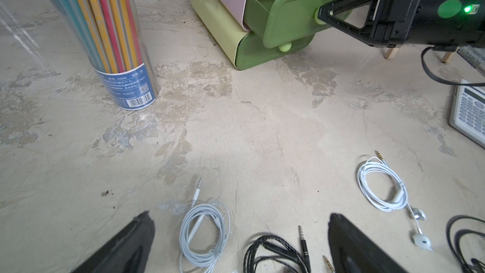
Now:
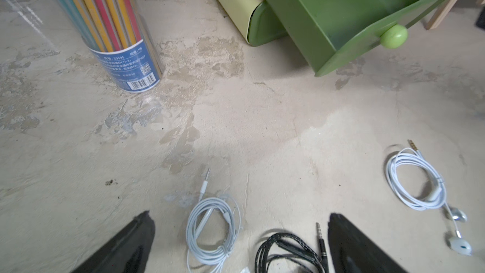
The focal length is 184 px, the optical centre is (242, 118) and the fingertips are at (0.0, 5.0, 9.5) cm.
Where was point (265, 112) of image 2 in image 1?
[251, 127]
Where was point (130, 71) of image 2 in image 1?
[130, 90]
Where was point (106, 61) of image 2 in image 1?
[109, 81]
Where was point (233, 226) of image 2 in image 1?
[223, 231]
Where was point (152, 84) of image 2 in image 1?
[148, 102]
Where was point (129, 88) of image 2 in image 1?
[127, 106]
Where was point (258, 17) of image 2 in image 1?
[244, 45]
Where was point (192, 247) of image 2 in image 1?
[186, 251]
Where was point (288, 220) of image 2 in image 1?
[273, 224]
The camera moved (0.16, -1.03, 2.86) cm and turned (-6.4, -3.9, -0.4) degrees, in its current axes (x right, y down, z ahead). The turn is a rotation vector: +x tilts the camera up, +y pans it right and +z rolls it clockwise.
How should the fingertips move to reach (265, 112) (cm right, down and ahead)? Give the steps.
In image 1: (251, 127)
Lens distortion: small
Corrected for the turn = (251, 127) rotated by (6.4, 3.9, 0.4) degrees = (264, 107)
Parallax in y = 107 - 112 = -5 px, too small to triangulate
Depth by eye ≈ 25.7 cm
Right of the camera = (x - centre x) × depth / focal length = (265 - 242) × 25.7 / 184 = 3.2 cm
Down from the camera = (y - centre y) × depth / focal length = (112 - 118) × 25.7 / 184 = -0.8 cm
From the fingertips = (right, down, depth) - fingertips = (3.2, -0.8, 25.7) - (0.0, 5.0, 9.5) = (3.2, -5.8, 16.2) cm
Between the fingers? no
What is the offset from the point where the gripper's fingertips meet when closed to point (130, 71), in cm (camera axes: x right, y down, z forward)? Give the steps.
In image 1: (130, 90)
Lens distortion: small
Corrected for the turn = (130, 90) rotated by (6.4, 3.9, 0.4) degrees = (144, 69)
Parallax in x = 144 - 130 = 14 px
Pixels from centre = 144 - 242 = -98 px
Depth = (focal length × move right - pixels from centre × move ahead) / parallax = (184 × 0.16 - (-98) × 2.86) / 14 = (29.44 - (-280.28)) / 14 = 309.72 / 14 = 22.1 cm
Right of the camera ≈ -13.5 cm
Down from the camera ≈ -5.2 cm
From the fingertips = (right, down, depth) - fingertips = (-13.5, -5.2, 22.1) - (0.0, 5.0, 9.5) = (-13.5, -10.2, 12.6) cm
Between the fingers? no
